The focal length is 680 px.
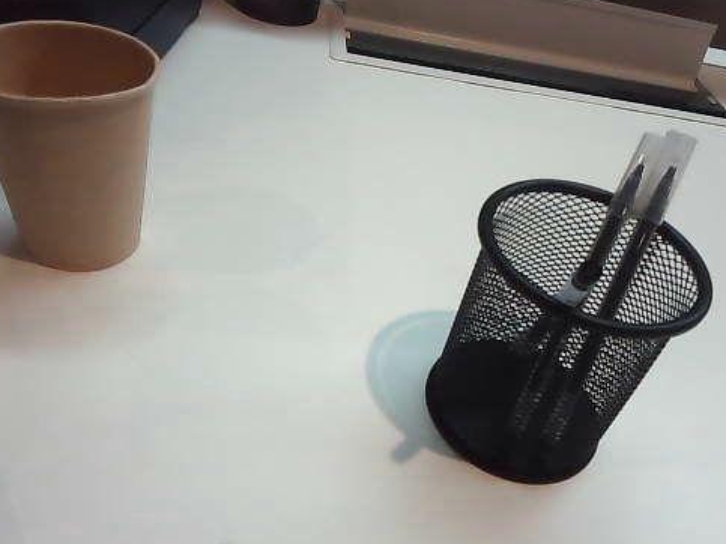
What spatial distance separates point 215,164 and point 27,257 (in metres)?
0.128

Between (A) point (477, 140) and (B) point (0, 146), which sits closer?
(B) point (0, 146)

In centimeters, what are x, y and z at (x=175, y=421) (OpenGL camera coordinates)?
(-7.5, -6.0, -27.8)

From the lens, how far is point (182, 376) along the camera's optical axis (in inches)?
11.68

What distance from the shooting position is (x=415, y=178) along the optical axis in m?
0.459

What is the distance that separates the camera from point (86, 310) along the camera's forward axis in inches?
12.47

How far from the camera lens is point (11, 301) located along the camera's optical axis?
12.37 inches

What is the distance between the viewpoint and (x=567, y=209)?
28.8 centimetres

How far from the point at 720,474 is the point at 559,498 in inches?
3.42

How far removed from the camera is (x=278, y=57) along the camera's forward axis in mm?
562

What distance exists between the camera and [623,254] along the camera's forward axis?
0.891ft

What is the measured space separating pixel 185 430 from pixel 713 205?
423mm

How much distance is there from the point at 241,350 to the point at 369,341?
0.061m

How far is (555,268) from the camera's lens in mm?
306

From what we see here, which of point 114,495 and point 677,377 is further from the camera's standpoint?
point 677,377

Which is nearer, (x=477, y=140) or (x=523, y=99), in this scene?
(x=477, y=140)

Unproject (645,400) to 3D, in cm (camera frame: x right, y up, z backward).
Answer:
(14.2, -6.5, -33.3)

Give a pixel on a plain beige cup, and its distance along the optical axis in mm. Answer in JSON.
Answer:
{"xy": [66, 143], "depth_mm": 285}

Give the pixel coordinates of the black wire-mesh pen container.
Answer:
(571, 329)
